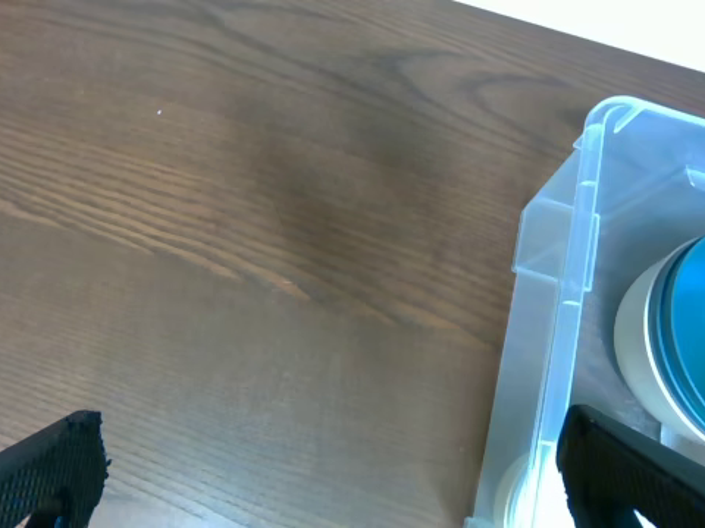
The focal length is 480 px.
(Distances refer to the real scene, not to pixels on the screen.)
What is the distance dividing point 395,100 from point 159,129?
0.733 ft

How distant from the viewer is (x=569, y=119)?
1.594 feet

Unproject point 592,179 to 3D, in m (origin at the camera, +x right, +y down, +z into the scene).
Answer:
(0.146, -0.052, 0.299)

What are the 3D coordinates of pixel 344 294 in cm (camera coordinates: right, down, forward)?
(-0.8, 2.5, 40.3)

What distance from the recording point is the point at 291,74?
456mm

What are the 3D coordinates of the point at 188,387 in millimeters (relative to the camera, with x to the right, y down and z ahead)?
(-128, 97, 363)

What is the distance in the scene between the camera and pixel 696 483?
66 mm

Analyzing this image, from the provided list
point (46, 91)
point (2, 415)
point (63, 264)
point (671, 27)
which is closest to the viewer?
point (2, 415)

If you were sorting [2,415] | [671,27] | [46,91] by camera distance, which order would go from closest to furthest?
[2,415], [46,91], [671,27]

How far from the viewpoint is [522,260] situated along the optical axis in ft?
1.41

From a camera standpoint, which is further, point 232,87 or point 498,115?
point 498,115

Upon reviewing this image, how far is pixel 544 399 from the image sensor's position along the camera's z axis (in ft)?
0.87

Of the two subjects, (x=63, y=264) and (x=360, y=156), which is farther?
(x=360, y=156)

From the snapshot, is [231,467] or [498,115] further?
[498,115]

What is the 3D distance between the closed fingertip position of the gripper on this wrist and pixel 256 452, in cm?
29.3

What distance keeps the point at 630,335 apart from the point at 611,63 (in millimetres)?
307

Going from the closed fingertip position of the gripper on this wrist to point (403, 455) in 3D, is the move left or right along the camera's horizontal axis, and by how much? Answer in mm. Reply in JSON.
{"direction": "right", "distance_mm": 46}

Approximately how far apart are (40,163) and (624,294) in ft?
1.72

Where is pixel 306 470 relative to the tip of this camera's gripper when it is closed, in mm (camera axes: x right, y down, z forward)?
(-28, 123, 265)

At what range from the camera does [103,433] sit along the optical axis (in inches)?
13.58

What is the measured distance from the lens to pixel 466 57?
19.29 inches

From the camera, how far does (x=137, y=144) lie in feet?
1.35

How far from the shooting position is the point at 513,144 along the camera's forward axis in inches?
18.44

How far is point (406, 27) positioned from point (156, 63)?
251 millimetres

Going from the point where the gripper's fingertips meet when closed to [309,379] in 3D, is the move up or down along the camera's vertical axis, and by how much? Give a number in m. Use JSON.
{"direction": "down", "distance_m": 0.058}

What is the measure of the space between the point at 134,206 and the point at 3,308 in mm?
130

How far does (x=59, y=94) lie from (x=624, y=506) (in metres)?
0.50
